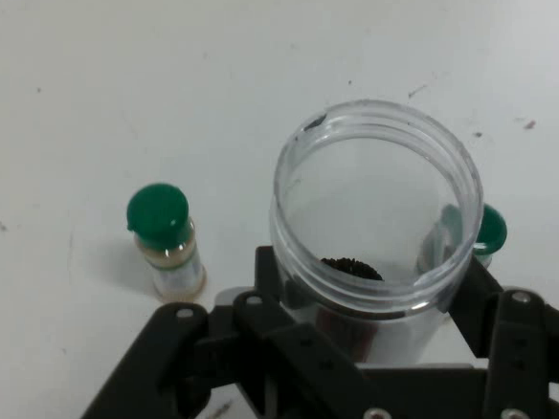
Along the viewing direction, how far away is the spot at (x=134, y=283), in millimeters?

424 millimeters

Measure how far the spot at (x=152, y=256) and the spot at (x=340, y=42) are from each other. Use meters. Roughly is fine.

0.32 meters

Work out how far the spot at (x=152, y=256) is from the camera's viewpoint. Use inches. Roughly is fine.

14 inches

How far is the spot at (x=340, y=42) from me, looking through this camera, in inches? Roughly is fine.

23 inches

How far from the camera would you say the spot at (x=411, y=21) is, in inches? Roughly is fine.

23 inches

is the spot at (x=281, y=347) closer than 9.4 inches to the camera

Yep

